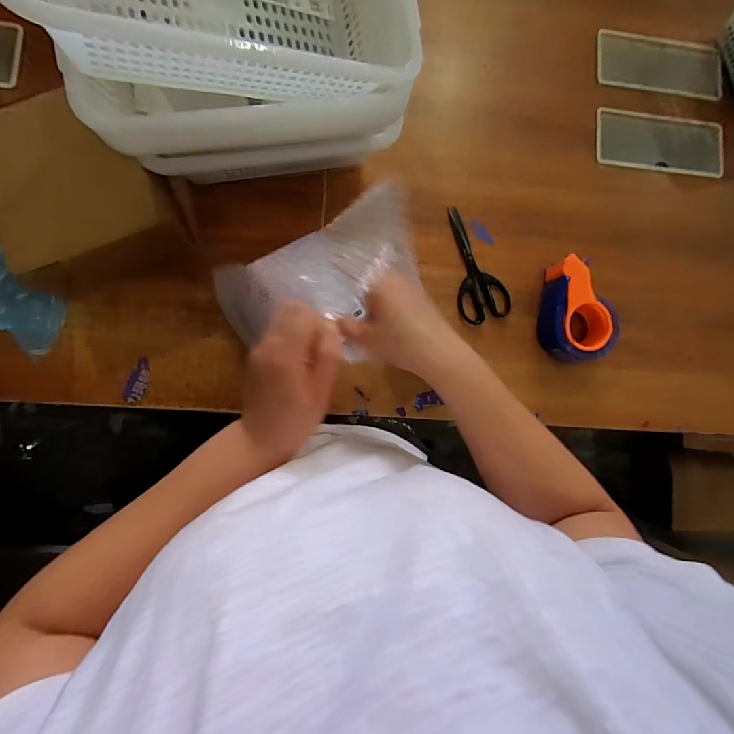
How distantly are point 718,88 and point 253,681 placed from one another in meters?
1.13

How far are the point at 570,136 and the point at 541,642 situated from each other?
0.84 meters

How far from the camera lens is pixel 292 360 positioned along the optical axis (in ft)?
0.94

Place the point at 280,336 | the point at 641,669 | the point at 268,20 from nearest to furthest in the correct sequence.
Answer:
1. the point at 641,669
2. the point at 280,336
3. the point at 268,20

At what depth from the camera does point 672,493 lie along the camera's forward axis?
4.426 ft

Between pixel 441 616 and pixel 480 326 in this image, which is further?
pixel 480 326

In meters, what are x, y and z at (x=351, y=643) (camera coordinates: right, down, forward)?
(-0.007, 0.118, 0.173)

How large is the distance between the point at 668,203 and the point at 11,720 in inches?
42.46

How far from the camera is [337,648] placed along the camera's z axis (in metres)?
0.17

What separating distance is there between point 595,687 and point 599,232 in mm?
869

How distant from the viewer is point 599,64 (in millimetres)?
738

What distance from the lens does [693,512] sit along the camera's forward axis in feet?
4.34

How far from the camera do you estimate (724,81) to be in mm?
756

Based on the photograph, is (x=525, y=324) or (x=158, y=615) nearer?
(x=158, y=615)

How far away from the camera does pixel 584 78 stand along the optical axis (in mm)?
740

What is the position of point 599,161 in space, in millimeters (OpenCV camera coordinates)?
(420, -372, 729)

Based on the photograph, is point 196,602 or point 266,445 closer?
point 196,602

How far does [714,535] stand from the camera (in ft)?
4.32

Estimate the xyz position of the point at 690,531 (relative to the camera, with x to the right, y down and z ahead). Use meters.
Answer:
(1.057, 0.537, 1.318)

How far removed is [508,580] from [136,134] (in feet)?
1.79

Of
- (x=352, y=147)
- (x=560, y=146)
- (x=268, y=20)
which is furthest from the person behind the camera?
(x=560, y=146)

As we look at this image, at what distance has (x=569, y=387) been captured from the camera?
0.69 meters

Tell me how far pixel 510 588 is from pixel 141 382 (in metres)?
0.57
